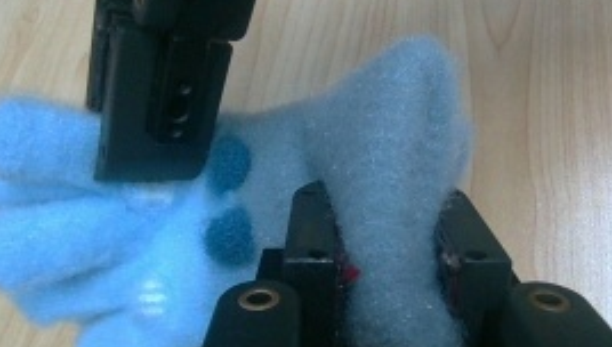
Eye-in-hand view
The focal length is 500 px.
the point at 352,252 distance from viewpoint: 8 centimetres
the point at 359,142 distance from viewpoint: 9 centimetres
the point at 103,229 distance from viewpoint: 12 centimetres
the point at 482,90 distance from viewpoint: 20 centimetres
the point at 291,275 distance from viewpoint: 7 centimetres
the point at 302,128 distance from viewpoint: 11 centimetres
